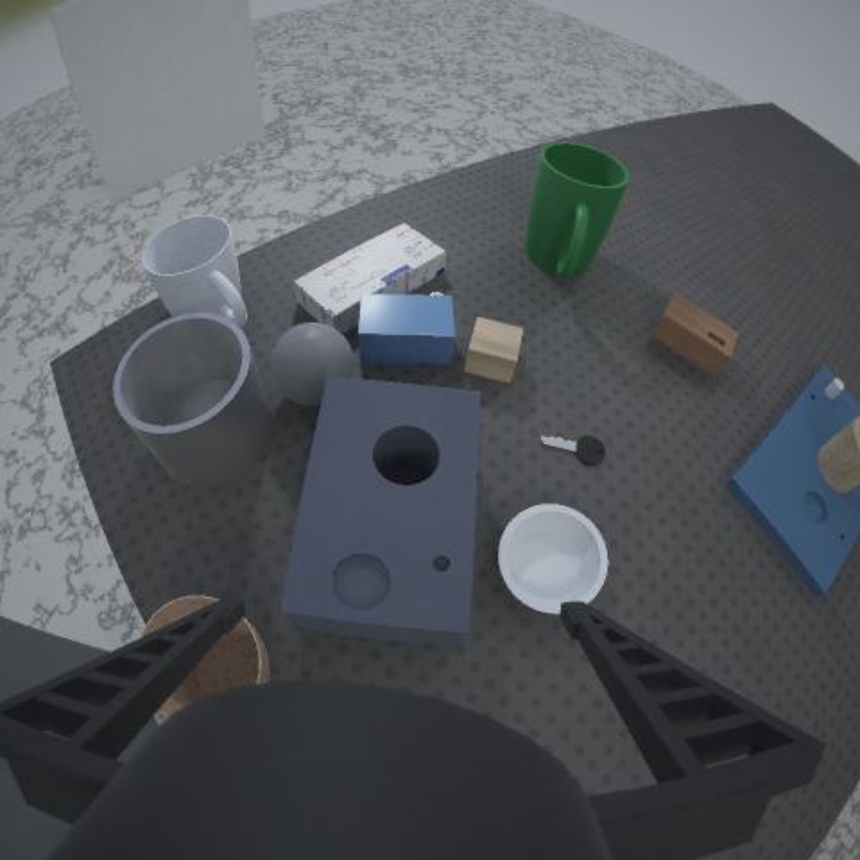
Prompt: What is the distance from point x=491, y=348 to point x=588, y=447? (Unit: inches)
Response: 4 inches

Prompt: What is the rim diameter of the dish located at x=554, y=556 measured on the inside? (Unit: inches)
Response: 2 inches

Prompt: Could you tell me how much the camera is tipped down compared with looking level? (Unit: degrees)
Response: 59°

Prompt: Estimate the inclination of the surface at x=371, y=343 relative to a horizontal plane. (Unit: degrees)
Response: 88°

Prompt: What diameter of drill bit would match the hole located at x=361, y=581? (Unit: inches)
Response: 1 inch

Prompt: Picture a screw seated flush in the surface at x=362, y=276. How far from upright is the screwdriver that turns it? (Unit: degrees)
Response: 0°

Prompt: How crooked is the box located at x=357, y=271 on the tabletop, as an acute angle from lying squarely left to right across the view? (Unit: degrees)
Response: 44°

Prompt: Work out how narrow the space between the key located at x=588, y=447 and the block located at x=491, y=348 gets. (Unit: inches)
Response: 2 inches

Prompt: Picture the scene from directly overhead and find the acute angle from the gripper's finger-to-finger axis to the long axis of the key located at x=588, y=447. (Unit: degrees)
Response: 5°

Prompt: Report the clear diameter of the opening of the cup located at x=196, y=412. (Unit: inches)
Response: 3 inches

